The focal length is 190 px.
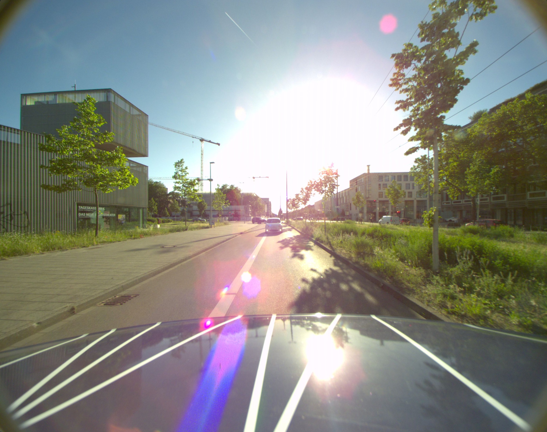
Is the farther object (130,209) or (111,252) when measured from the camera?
(130,209)

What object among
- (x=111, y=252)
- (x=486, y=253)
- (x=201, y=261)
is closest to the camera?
(x=486, y=253)

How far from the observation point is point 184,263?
7132 millimetres

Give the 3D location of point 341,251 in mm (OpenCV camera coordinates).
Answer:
(2882, 1440, 8276)

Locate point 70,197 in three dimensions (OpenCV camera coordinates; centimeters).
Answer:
(-1558, -154, 1467)

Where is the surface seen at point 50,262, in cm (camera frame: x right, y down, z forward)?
(-760, 152, 653)

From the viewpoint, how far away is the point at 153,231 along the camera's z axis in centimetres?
1541

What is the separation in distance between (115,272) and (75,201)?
1447 cm

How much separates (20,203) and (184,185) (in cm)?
1112

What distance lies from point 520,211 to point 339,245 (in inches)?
1855

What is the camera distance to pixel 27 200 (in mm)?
12256

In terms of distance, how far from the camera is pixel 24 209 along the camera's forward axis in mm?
12176

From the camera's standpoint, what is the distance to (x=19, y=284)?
457 cm

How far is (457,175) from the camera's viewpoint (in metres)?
31.2

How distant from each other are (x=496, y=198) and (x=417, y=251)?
4676cm

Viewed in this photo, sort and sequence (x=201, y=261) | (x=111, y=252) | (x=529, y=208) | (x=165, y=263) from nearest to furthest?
(x=165, y=263) → (x=201, y=261) → (x=111, y=252) → (x=529, y=208)

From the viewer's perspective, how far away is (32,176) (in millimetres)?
12516

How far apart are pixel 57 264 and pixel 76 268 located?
1080 millimetres

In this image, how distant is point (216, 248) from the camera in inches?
423

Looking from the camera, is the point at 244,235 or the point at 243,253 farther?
the point at 244,235

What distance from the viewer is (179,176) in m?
21.3

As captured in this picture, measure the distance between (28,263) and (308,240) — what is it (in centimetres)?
1225

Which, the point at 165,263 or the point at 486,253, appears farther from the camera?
the point at 165,263
